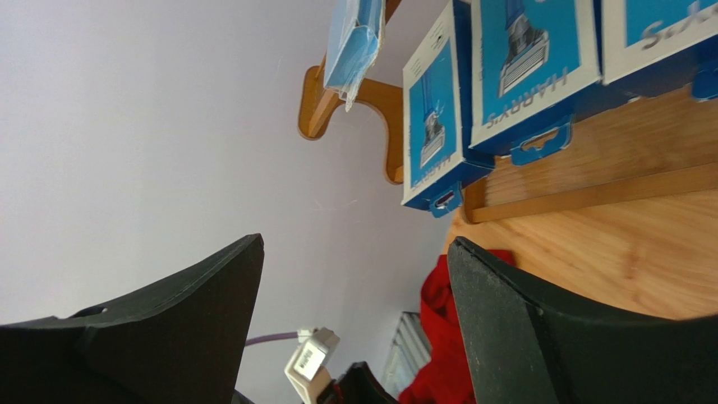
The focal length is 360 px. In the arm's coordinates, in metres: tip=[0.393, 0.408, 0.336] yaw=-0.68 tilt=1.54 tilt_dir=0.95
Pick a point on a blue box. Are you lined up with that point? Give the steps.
Blue box: pixel (539, 91)
Spot straight below the gripper: right of the image
Offset right in the image: about 0.030 m (as if seen from straight overhead; perspective puts the point's pixel left of the landing spot)
Offset up in the image: about 0.118 m
Image right, in the arm's axes = (cos(yaw), sin(yaw)) = (cos(-0.68), sin(-0.68)) = (0.778, -0.629)
Image up, in the arm's axes = (-sin(yaw), cos(yaw)) = (0.629, 0.778)
Move = offset right * image right + offset up * image up = 0.030 * (0.778, -0.629) + 0.118 * (0.629, 0.778) = (0.098, 0.073) m
New position = tip + move = (0.393, 0.408) + (0.098, 0.073) = (0.491, 0.481) m
Length of the move = sqrt(0.098^2 + 0.073^2) = 0.122 m
Lined up (within 0.02 m)? 0.122 >= 0.02, so no
